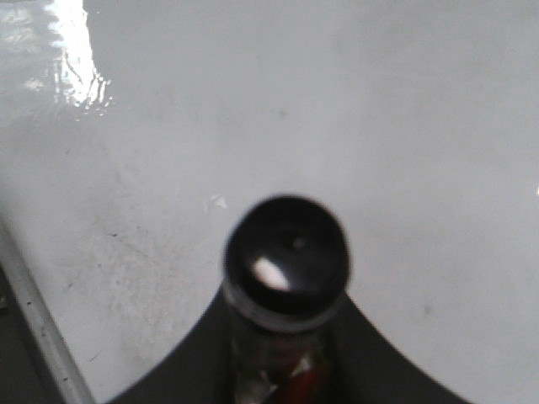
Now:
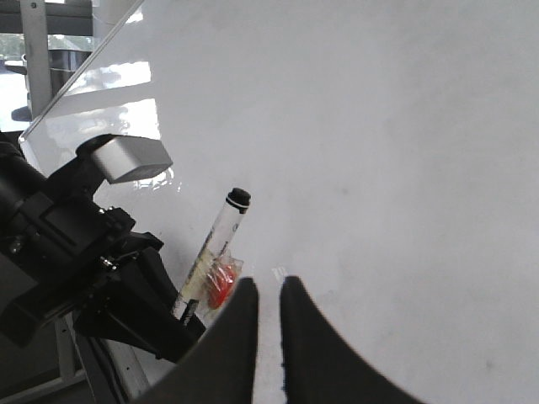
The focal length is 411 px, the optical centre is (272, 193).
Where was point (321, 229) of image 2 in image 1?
[256, 156]
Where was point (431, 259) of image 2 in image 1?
[376, 194]
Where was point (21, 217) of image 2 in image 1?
moved
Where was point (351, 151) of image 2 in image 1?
[296, 66]
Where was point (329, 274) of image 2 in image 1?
hidden
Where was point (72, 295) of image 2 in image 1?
moved
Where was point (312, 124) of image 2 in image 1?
[252, 31]
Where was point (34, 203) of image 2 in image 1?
moved
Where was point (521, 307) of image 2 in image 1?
[467, 249]
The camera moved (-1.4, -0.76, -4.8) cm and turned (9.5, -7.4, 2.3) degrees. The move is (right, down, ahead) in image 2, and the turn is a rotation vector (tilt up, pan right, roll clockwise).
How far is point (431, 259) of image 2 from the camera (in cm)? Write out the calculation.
Same point in image 1: (376, 194)
Lens distortion: small
Without the rotation = (376, 194) rotated by (-9.5, 7.4, -2.3) degrees = (438, 259)
Shift in x = 438 - 431 = 7 px, too small to triangulate
Depth by eye ~ 29.3 cm
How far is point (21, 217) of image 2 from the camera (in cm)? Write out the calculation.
Same point in image 1: it moved, so can't triangulate
Depth by eye ~ 26.0 cm
